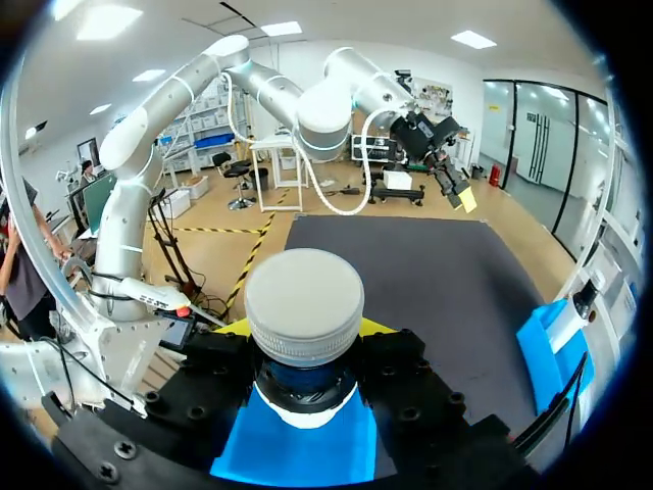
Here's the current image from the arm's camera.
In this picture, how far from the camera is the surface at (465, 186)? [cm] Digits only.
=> 25.6
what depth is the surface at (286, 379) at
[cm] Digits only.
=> 8.0
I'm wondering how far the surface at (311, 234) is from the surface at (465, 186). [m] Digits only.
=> 0.388
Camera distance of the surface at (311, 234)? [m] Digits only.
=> 0.560
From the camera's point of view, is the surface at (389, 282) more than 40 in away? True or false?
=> False.
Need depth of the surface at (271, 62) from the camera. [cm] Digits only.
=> 295.7
